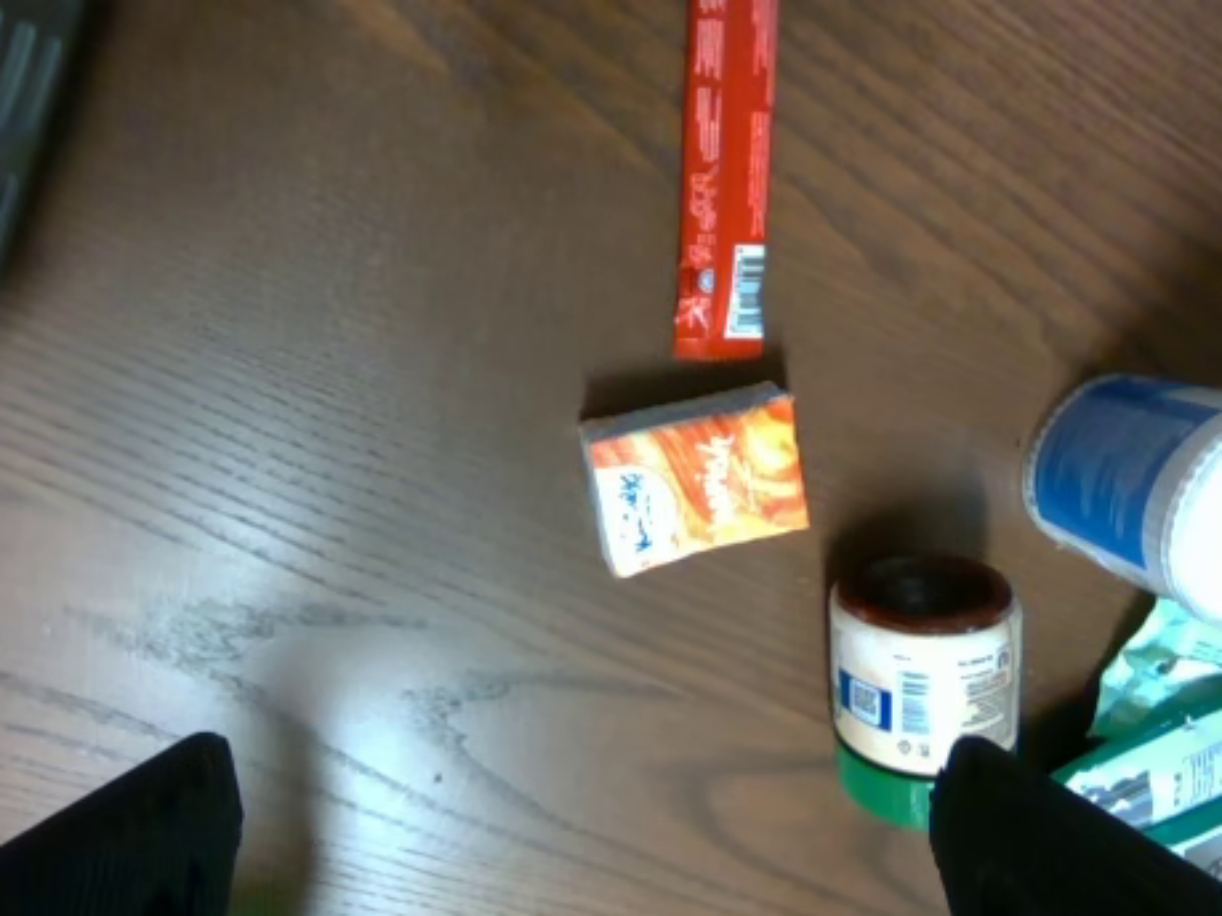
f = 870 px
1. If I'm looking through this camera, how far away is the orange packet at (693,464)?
Roughly 293 millimetres from the viewpoint.
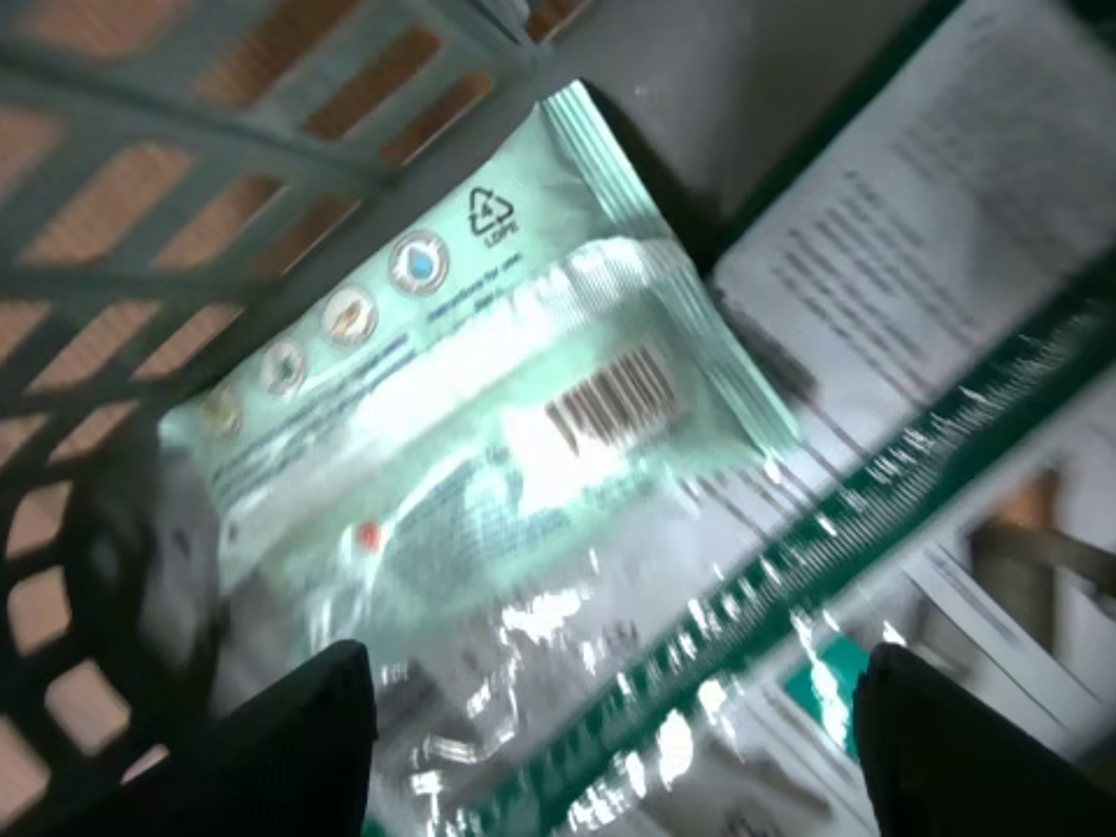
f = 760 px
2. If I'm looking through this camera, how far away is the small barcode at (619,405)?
Roughly 154 millimetres from the viewpoint.
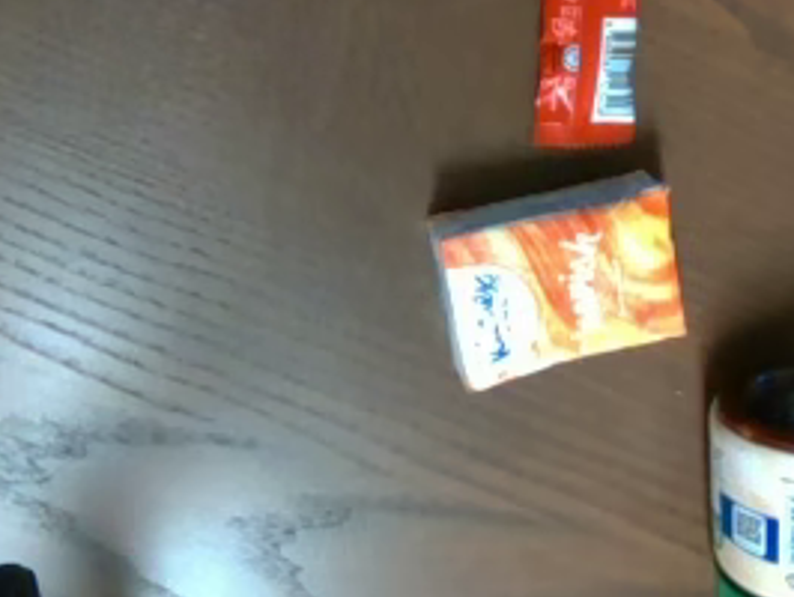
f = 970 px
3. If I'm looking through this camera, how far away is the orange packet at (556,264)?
Roughly 293 millimetres from the viewpoint.
